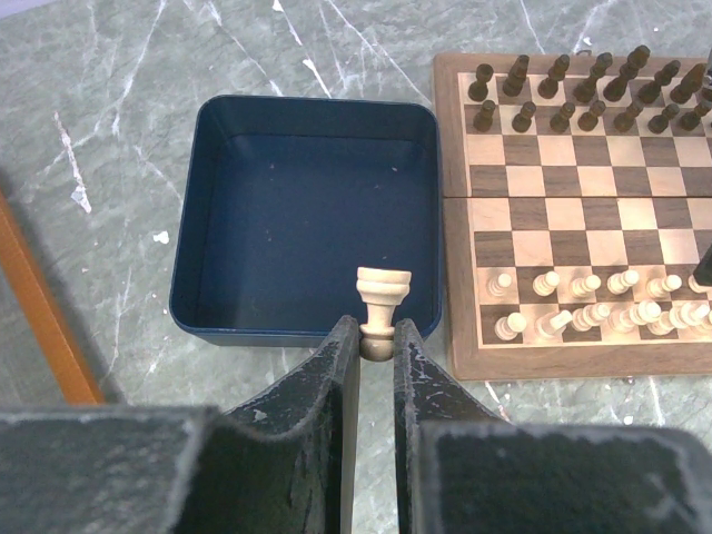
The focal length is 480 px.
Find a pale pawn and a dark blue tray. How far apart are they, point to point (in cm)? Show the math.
Pale pawn: at (622, 280), depth ≈ 35.9 cm
Dark blue tray: at (314, 186), depth ≈ 41.0 cm
Gap across the image ≈ 25.3 cm
Depth gap = 41.0 - 35.9 = 5.1 cm
Straight-line distance = √(gap across the image² + depth gap²) = √(25.3² + 5.1²) = 25.8 cm
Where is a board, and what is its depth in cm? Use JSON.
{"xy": [576, 203], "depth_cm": 39.4}
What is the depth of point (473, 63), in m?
0.43
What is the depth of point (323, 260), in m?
0.39
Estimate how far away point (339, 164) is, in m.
0.42
